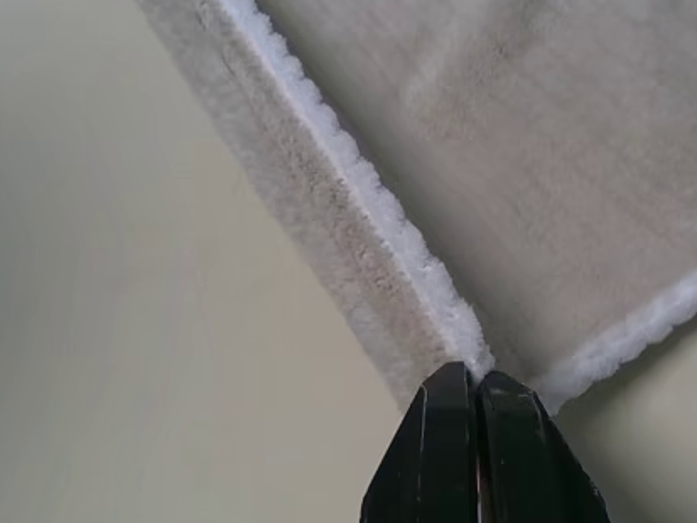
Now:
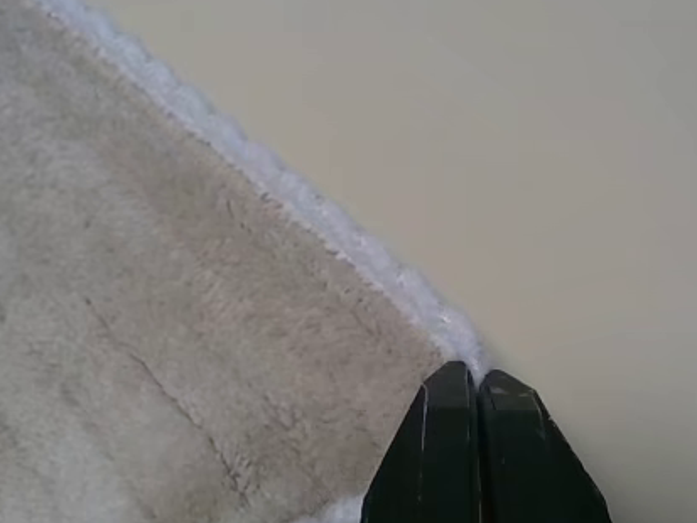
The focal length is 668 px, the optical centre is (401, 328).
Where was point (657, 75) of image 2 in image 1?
out of view
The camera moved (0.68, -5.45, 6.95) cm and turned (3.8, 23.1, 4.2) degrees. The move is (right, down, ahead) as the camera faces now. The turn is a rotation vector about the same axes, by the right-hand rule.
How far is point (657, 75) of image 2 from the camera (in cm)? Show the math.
Match in image 1: out of view, so can't triangulate
Depth ≈ 20.2 cm
